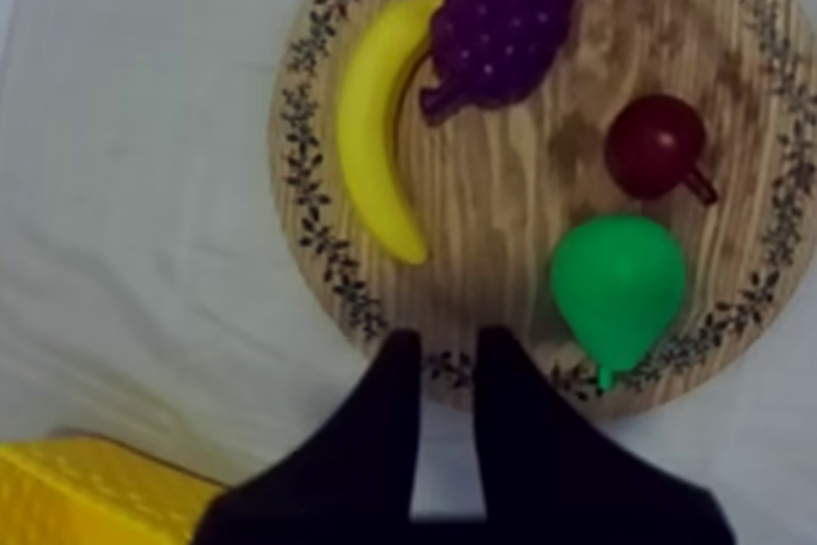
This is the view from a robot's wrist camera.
**Is the pear located at x=619, y=285's width under 16 cm? Answer yes or no.**
Yes

**For this image, determine the depth of the basket located at x=76, y=494. Tell me briefly.**
The range from the camera to the basket located at x=76, y=494 is 35.6 cm.

**i need the depth for the pear located at x=619, y=285
Tell me briefly.**
The estimated depth of the pear located at x=619, y=285 from the camera is 33.2 cm.

